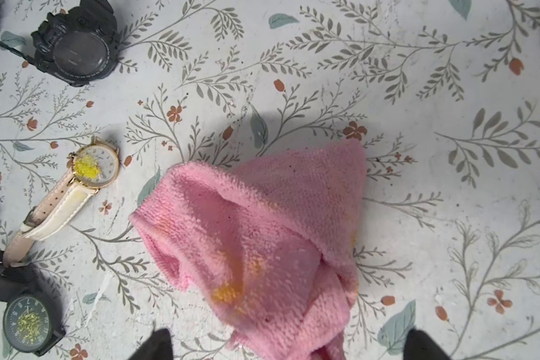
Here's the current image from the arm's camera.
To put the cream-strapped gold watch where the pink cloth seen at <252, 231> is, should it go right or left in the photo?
Right
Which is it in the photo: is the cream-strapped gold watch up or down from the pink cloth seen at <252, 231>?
Up
